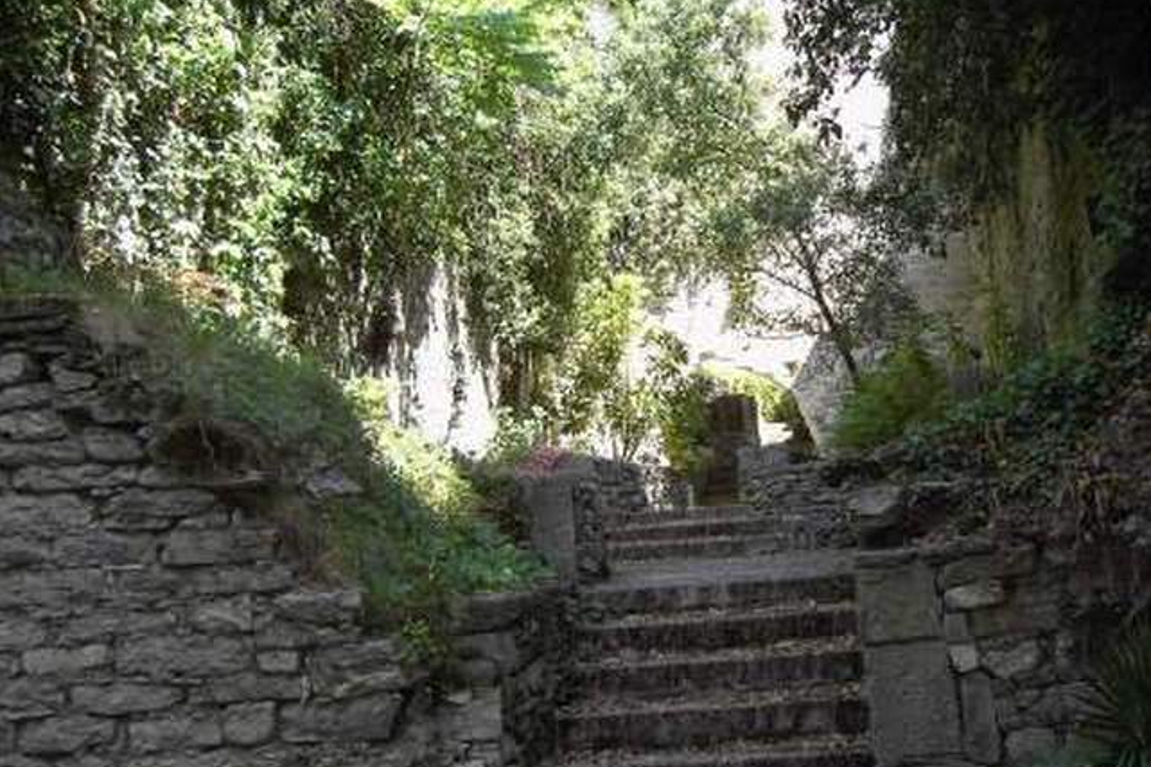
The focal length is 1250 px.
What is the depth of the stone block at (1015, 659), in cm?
499.2
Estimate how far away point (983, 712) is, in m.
4.96
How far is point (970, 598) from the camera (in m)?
5.01
